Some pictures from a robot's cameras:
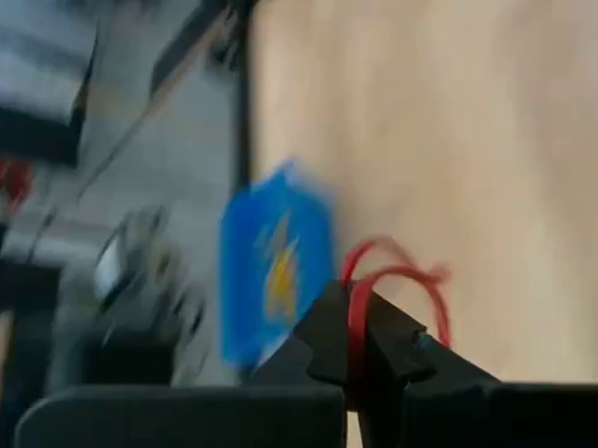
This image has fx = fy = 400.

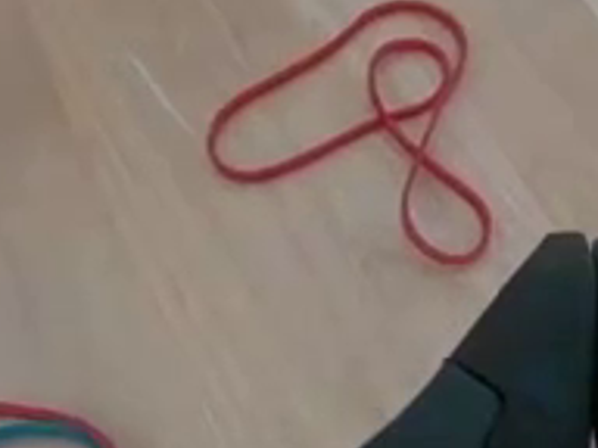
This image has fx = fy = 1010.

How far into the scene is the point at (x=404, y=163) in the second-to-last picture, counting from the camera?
33 cm.

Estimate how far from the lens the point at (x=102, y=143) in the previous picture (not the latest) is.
390 cm.

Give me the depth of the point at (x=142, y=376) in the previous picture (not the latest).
220 cm.

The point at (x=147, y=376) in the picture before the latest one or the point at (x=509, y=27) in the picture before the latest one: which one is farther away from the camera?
The point at (x=147, y=376) in the picture before the latest one.

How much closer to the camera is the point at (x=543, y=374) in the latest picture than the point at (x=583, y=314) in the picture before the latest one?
14 cm.

